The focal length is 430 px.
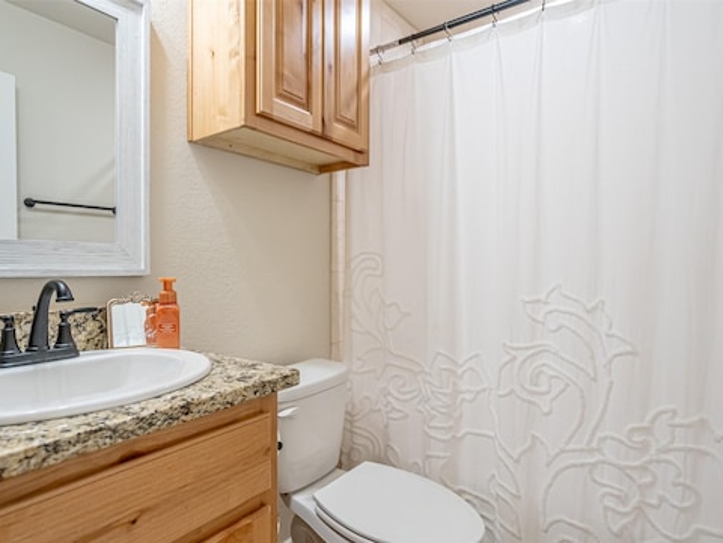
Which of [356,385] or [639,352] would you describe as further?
[356,385]

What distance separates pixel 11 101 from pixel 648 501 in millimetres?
1841

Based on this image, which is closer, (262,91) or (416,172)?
(262,91)

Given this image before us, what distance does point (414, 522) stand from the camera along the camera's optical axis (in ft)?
3.73

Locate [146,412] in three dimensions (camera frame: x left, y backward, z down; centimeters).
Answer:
(30, -58, 20)

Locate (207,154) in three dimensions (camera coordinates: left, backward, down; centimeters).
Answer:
(45, -123, -34)

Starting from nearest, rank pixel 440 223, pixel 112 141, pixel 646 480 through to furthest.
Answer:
pixel 112 141 → pixel 646 480 → pixel 440 223

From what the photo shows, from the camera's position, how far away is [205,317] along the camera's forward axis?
123 cm

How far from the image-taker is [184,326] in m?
1.18

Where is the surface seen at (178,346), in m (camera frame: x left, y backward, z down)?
(0.45, -1.02, 0.18)

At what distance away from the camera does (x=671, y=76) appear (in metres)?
1.18

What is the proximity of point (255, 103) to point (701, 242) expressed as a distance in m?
1.19

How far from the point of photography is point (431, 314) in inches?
61.2

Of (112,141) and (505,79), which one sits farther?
(505,79)

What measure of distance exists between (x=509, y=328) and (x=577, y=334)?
188 mm

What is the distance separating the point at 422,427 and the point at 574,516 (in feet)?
1.67

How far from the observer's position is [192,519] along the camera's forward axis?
649 millimetres

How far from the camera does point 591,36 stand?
1271 millimetres

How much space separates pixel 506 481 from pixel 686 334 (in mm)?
672

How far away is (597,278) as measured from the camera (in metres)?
1.27

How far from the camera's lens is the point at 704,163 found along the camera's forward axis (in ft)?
3.78

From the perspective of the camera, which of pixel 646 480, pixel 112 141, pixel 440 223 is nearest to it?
pixel 112 141

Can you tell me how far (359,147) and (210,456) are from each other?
1.05 m
